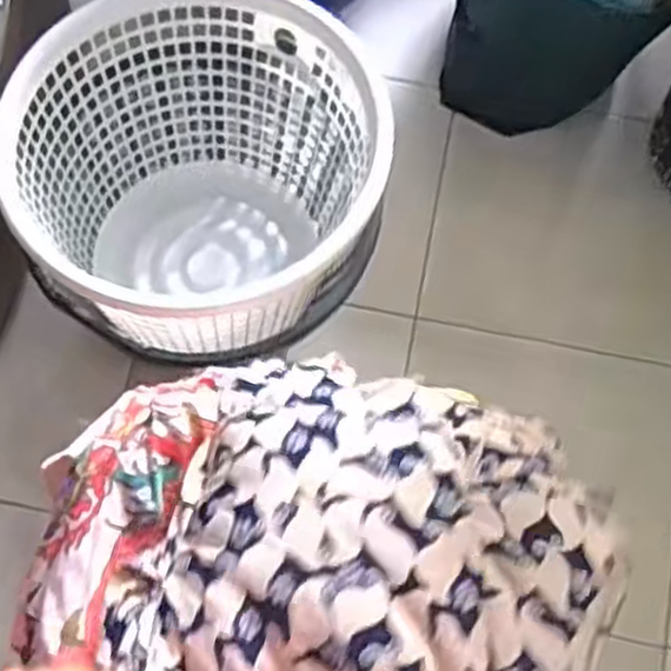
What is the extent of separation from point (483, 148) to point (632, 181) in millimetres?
223

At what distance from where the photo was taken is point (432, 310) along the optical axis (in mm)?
1344

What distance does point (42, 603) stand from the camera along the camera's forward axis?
2.460 feet

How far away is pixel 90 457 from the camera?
790 mm

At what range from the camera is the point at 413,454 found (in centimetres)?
75.9

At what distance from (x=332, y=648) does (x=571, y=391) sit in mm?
760

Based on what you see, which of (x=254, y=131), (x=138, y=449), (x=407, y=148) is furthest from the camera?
(x=407, y=148)

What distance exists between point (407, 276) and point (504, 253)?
5.55 inches

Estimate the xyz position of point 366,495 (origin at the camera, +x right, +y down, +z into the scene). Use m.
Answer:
(0.024, 0.128, 0.710)

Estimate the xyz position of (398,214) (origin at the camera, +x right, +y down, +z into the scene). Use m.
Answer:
(0.091, -0.181, 1.402)

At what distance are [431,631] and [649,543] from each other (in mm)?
696

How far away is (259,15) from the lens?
3.682 feet

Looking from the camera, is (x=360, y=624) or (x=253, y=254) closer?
(x=360, y=624)

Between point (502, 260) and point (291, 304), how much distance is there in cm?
38.1

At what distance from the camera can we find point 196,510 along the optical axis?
0.74 metres

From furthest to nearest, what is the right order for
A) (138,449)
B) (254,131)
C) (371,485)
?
1. (254,131)
2. (138,449)
3. (371,485)

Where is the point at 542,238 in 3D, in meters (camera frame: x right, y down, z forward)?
(0.296, -0.138, 1.367)

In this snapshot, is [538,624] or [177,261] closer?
[538,624]

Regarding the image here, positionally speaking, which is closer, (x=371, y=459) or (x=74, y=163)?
(x=371, y=459)

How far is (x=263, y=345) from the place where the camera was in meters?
1.07

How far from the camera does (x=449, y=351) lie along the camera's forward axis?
1.32 meters

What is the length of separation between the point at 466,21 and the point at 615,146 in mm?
293

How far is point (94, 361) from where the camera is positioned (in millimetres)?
1359
